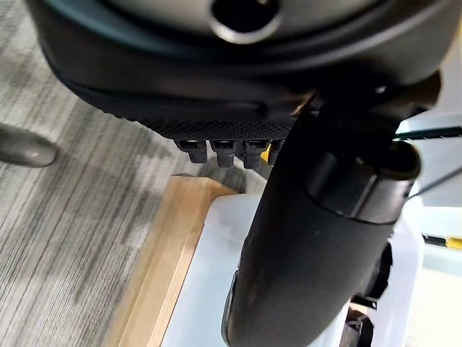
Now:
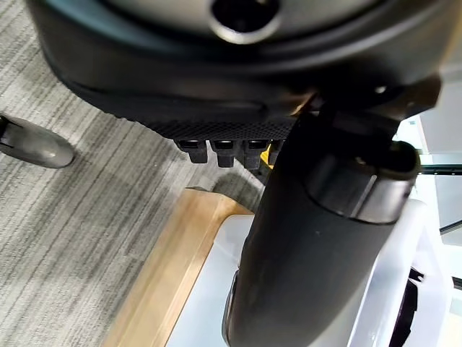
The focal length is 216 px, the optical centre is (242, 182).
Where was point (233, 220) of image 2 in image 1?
[222, 201]
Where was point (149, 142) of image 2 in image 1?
[129, 133]
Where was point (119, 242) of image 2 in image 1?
[114, 233]
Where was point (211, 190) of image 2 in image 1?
[197, 175]
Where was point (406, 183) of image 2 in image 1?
on the gripper
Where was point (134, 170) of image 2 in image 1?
[118, 162]
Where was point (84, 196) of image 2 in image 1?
[72, 192]
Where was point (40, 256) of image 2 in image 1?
[39, 253]
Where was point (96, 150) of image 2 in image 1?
[77, 146]
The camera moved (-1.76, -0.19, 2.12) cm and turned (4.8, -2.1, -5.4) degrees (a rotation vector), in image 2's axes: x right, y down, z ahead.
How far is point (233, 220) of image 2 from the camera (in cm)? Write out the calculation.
Same point in image 1: (222, 201)
Lens distortion: small
Corrected for the turn = (222, 201) rotated by (-4.8, 2.1, 5.4) degrees = (227, 218)
Parallax in x = 227 - 233 = -6 px, too small to triangulate
Depth by eye ≈ 43.1 cm
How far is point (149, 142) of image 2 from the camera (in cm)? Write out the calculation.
Same point in image 1: (129, 133)
Lens distortion: small
Corrected for the turn = (129, 133) rotated by (-4.8, 2.1, 5.4) degrees = (145, 143)
Parallax in x = 145 - 149 = -4 px, too small to triangulate
Depth by eye ≈ 51.6 cm
